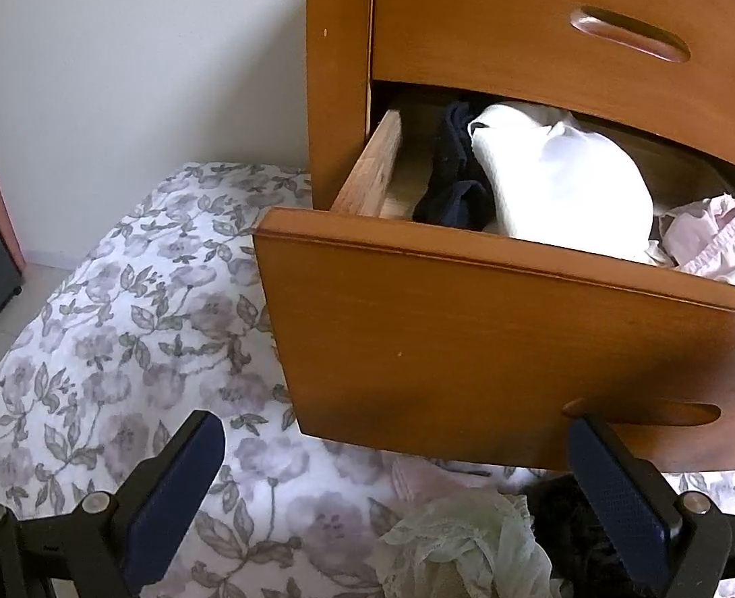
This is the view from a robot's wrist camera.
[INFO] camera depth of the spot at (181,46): 64.1 cm
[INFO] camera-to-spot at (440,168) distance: 27.1 cm
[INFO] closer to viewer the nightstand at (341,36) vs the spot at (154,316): The nightstand at (341,36)
